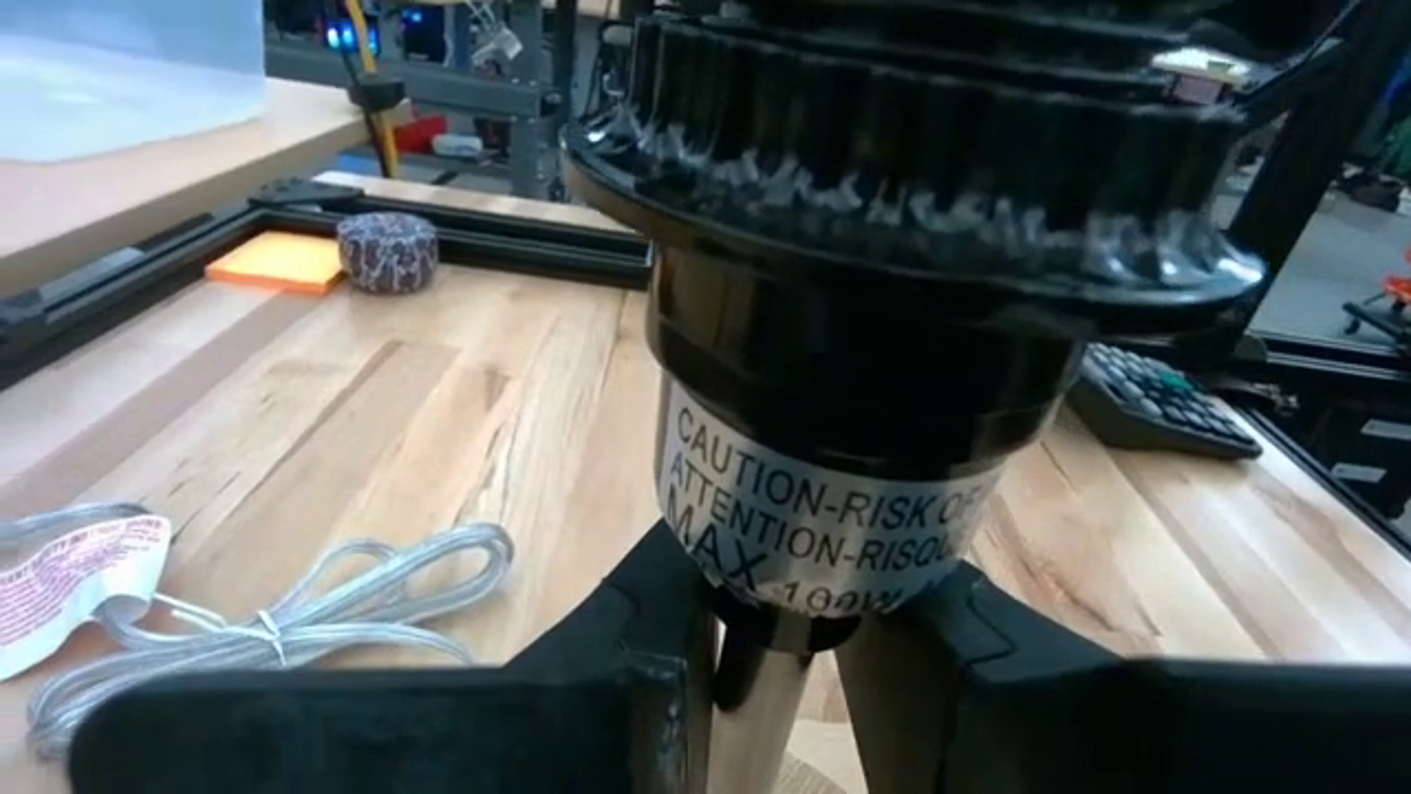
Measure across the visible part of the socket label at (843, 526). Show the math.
Physical size ≈ 3.2 cm
Endpoints: (658, 478), (959, 557)
Size in pixels = sqrt((959 - 658)^2 + (557 - 478)^2) = 311 px
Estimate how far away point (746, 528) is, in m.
0.07
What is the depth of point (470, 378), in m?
0.34
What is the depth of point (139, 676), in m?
0.19
